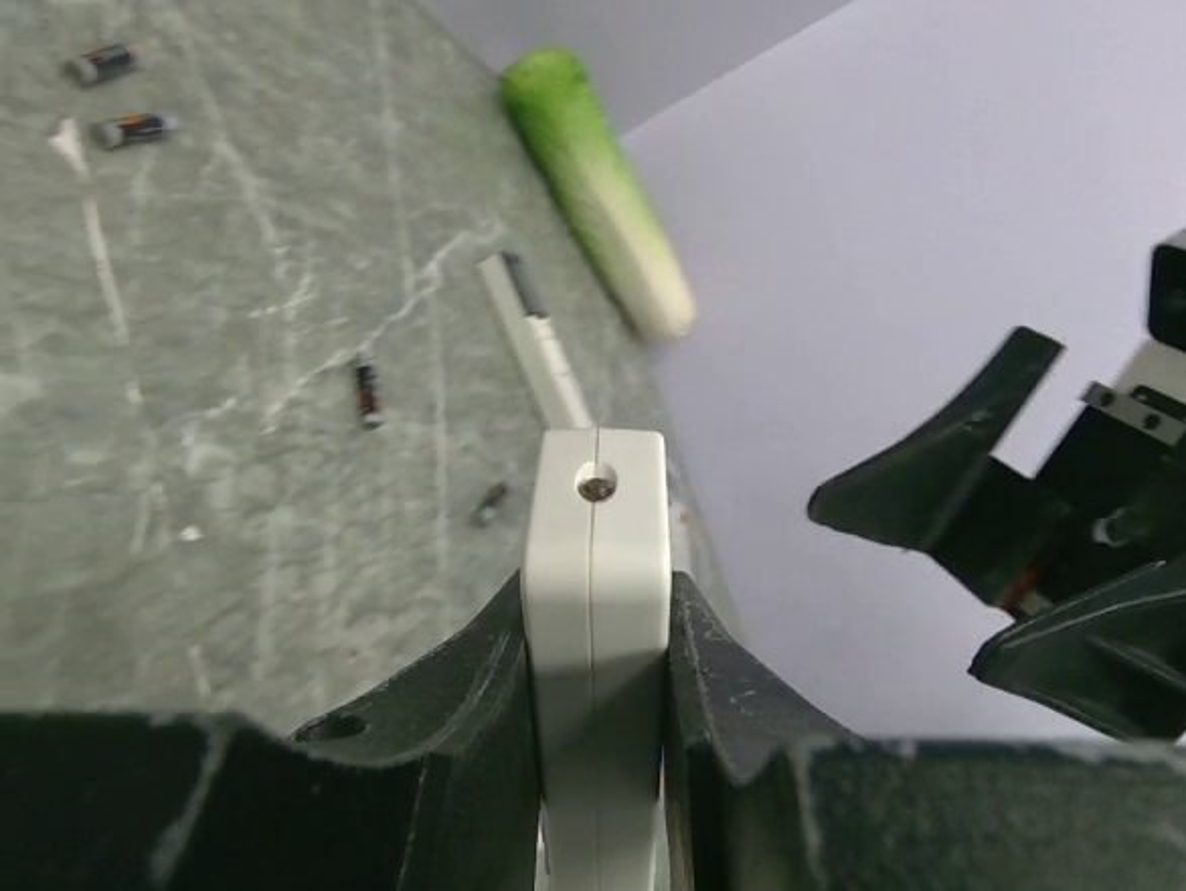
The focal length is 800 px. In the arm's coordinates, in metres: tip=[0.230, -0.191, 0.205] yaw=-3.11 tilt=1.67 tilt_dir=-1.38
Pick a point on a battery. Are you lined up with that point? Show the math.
Battery: pixel (128, 130)
Going straight down, the gripper lands at: (13, 829)
Gap right in the picture ~ -0.121 m (measured parallel to the ground, though from here the point appears right of the landing spot)
Gap up in the picture ~ 0.242 m
Picture right, in the arm's axes = (cos(yaw), sin(yaw)) = (cos(-3.11), sin(-3.11)) = (-1.000, -0.032)
Picture up, in the arm's axes = (-sin(yaw), cos(yaw)) = (0.032, -1.000)
Move = gap right * picture right + gap up * picture up = -0.121 * (-1.000, -0.032) + 0.242 * (0.032, -1.000) = (0.129, -0.238) m
Goal = tip + move = (0.230, -0.191) + (0.129, -0.238) = (0.359, -0.429) m
Length of the move = sqrt(0.129**2 + (-0.238)**2) = 0.271 m
Lined up (within 0.02 m)? 0.271 >= 0.02, so no
